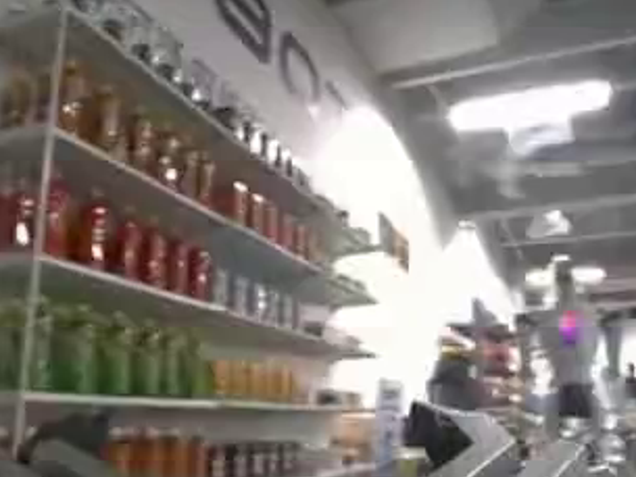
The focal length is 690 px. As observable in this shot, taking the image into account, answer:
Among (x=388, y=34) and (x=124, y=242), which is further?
(x=388, y=34)

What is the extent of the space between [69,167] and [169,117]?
543mm

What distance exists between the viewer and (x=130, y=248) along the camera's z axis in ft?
6.942

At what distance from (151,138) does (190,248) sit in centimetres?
44.7

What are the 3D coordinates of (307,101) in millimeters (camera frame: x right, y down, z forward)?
(-81, -871, 4439)

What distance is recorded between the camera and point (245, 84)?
11.749ft

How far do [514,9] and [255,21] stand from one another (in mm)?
2414

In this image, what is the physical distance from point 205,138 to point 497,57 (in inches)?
157.67

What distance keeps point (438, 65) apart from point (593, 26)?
3.840 feet

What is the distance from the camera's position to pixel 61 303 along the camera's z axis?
1.881 metres

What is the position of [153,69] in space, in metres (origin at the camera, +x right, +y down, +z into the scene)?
(-0.512, -0.521, 2.100)

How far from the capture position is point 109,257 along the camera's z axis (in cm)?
207.4

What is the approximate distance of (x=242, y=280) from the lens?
312.8 cm

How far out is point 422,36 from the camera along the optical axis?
17.728 ft

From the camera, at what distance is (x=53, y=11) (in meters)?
1.713

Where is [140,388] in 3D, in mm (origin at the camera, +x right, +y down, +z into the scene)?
(-559, 471, 2110)

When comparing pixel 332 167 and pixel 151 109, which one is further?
pixel 332 167

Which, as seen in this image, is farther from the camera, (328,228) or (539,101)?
(539,101)

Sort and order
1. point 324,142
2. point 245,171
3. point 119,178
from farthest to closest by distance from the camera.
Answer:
point 324,142, point 245,171, point 119,178

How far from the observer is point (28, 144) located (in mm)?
1690

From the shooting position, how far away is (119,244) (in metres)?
2.102

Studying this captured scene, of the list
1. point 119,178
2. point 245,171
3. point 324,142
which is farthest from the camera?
point 324,142

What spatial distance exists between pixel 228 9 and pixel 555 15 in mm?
3324
